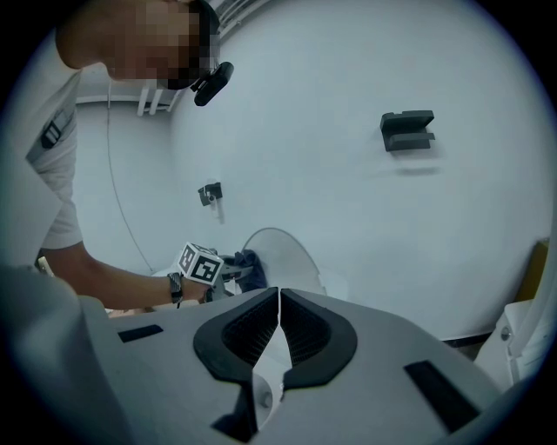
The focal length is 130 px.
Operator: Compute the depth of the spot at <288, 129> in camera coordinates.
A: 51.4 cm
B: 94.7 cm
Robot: A: 51.4 cm
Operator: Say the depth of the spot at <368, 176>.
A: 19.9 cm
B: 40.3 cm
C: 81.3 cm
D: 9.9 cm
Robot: B: 40.3 cm
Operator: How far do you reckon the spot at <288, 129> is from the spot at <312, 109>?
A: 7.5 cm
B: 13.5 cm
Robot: B: 13.5 cm
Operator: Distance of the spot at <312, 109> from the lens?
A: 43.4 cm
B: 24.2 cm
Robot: A: 43.4 cm
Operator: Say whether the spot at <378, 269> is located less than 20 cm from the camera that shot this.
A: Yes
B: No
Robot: B: No
